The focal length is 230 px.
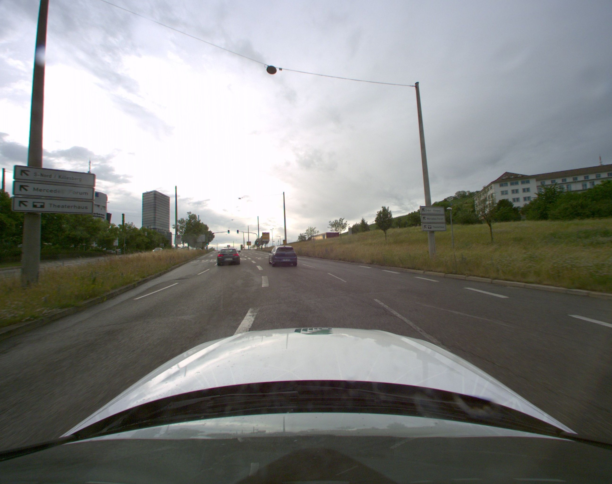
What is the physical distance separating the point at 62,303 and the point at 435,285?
36.0ft

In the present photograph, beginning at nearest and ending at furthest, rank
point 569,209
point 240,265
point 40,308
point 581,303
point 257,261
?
point 40,308 < point 581,303 < point 240,265 < point 257,261 < point 569,209

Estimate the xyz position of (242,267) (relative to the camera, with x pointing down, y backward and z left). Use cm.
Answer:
(184, -1594, 472)

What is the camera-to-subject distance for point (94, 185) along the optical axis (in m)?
8.57

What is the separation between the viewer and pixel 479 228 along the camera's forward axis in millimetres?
32181

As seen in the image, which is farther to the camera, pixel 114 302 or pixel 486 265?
pixel 486 265

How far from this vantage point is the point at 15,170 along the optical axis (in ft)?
25.0

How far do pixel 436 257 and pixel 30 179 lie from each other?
692 inches

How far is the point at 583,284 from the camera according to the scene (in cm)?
686

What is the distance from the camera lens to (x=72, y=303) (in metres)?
5.98

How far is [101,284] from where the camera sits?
7532 mm

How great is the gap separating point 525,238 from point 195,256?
3764 cm

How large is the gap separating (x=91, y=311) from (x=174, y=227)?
42.9 meters

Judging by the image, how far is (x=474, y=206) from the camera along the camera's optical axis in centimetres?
2196

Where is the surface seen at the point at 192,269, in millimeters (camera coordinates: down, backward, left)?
(1985, -15861, 8187)

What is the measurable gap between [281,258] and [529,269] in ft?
39.2

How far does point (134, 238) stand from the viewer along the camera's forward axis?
69599 mm

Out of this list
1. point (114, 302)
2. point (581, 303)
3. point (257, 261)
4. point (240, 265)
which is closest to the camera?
point (581, 303)

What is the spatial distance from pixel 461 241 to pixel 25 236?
57.5 metres

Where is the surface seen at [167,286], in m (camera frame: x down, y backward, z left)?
(1.87, -9.56, 5.96)

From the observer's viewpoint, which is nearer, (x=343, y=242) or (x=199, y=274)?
(x=199, y=274)

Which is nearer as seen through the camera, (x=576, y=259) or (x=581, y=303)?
(x=581, y=303)

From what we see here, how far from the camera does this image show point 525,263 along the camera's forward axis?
899cm
